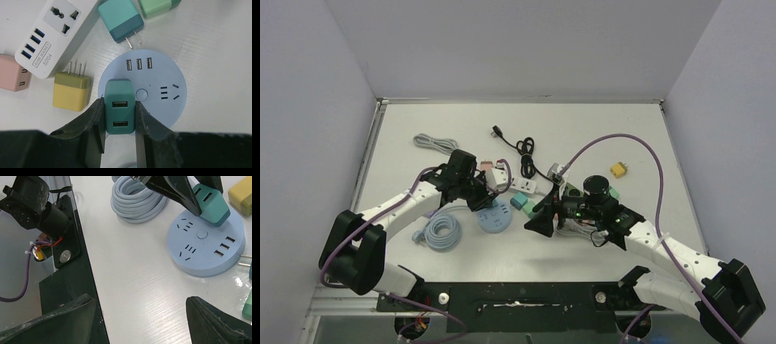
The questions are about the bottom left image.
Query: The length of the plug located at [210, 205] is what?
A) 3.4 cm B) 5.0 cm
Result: B) 5.0 cm
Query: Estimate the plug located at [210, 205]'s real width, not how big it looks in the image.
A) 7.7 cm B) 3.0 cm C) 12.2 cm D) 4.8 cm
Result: B) 3.0 cm
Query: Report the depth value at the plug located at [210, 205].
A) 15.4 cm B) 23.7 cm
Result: B) 23.7 cm
